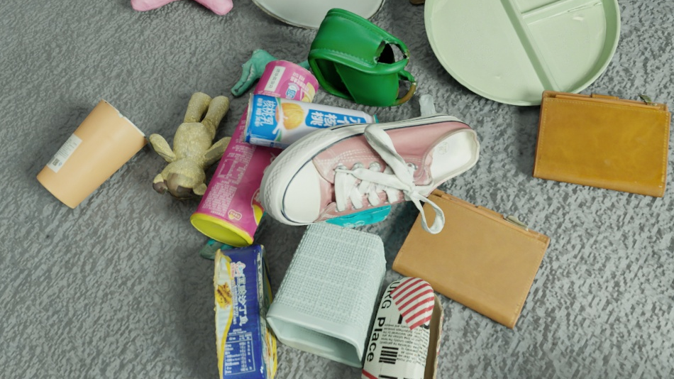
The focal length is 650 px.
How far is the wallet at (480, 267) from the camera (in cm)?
66.9
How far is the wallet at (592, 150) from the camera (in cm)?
70.5
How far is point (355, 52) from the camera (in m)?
0.729
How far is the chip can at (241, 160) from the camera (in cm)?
73.7
